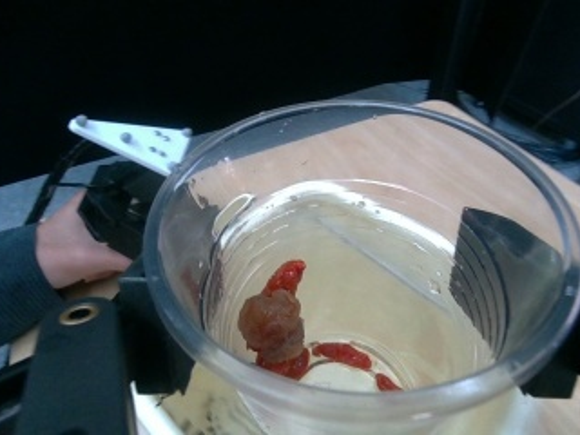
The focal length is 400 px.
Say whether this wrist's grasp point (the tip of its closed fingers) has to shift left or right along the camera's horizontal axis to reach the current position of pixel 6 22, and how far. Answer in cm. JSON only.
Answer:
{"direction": "left", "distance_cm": 66.0}

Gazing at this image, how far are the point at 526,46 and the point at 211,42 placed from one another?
3.524 feet

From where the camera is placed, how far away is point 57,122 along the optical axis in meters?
1.083

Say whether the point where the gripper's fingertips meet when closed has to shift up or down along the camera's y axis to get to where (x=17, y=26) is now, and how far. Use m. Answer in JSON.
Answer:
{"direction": "up", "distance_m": 0.451}

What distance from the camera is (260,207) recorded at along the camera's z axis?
0.441 feet

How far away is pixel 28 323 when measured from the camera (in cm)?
32.1

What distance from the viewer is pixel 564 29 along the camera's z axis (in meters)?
1.227

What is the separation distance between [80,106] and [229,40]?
45.0 centimetres

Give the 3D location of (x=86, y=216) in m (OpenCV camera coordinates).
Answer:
(-0.150, -0.001, 0.292)

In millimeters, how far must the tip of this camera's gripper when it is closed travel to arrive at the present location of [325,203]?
36

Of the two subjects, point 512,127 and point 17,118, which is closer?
point 17,118

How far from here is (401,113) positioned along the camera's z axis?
0.125 m

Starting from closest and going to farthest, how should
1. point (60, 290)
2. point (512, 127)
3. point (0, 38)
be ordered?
1. point (60, 290)
2. point (0, 38)
3. point (512, 127)

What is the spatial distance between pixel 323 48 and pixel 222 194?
1289mm

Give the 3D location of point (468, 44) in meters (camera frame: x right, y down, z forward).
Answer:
(0.629, -0.610, 1.365)

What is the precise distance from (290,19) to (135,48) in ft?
1.486

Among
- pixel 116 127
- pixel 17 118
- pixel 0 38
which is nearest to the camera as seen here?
pixel 116 127

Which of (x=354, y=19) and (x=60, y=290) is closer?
(x=60, y=290)

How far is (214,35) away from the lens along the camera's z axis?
1.111 m

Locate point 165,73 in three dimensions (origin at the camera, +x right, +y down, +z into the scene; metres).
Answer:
(-0.352, -0.409, 1.122)

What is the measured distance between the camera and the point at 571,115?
1.340 meters

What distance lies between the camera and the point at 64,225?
309 mm

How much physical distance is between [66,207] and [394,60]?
136.7 cm

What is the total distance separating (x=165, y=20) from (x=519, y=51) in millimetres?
1179

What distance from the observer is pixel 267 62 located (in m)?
1.227

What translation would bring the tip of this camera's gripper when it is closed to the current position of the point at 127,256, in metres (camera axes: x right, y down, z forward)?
(-0.137, 0.024, 0.196)

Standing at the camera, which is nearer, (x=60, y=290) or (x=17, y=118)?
(x=60, y=290)
